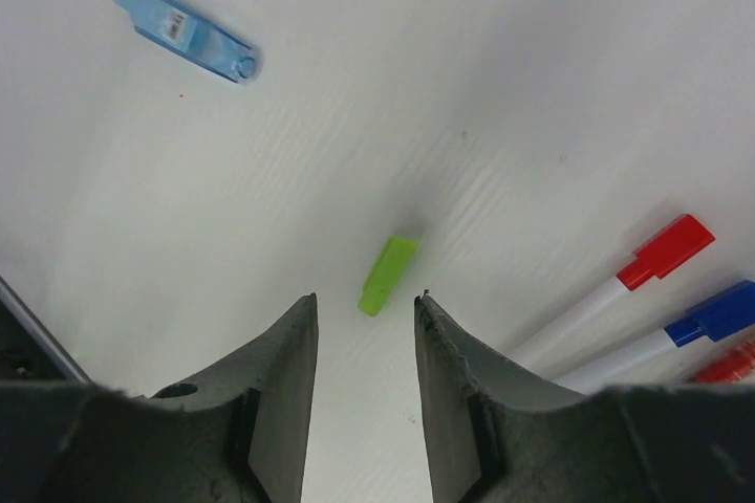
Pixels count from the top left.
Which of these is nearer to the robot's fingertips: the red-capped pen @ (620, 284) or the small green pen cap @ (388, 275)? the small green pen cap
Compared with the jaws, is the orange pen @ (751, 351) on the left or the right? right
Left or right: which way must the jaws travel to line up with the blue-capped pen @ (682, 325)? right
